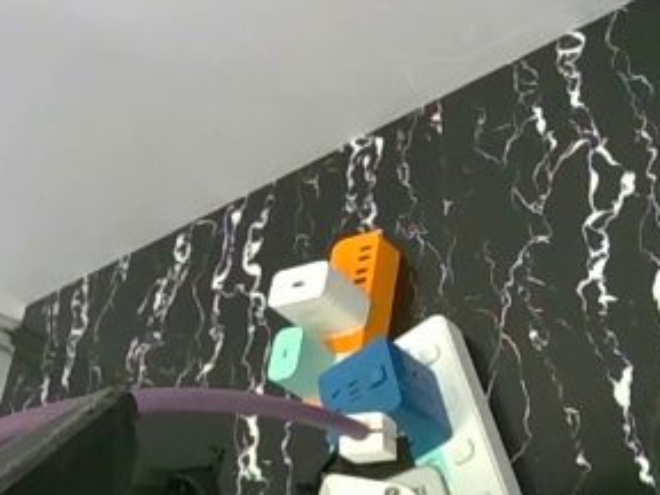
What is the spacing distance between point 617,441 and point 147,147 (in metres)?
0.55

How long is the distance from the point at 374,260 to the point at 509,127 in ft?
0.54

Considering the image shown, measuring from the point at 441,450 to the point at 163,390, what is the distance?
286 millimetres

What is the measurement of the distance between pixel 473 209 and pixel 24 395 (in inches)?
22.66

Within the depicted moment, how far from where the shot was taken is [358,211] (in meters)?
0.82

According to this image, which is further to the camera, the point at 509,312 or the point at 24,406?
the point at 24,406

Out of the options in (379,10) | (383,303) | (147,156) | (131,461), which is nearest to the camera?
(131,461)

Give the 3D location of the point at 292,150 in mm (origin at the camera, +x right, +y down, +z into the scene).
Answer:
(-36, -95, 895)

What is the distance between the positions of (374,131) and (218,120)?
0.484 ft

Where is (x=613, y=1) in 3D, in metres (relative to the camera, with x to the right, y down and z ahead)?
(0.236, -0.205, 0.742)

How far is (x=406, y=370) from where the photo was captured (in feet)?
1.92

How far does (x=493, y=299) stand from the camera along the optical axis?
2.181 feet

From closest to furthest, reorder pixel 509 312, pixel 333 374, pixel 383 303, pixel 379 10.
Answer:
pixel 333 374 → pixel 509 312 → pixel 383 303 → pixel 379 10

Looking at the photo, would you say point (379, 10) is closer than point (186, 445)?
No

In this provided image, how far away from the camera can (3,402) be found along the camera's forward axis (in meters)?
1.04

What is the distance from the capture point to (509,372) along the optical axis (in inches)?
24.45

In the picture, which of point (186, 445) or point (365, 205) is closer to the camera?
point (186, 445)

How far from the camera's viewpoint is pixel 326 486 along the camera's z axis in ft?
1.16

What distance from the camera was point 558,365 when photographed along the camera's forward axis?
1.965 feet

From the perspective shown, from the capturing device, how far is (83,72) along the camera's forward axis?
82.4 cm

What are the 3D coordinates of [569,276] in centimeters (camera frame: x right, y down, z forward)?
(17.2, 2.1, 63.2)

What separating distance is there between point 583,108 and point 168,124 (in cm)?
39.0

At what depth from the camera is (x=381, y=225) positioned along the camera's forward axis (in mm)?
790
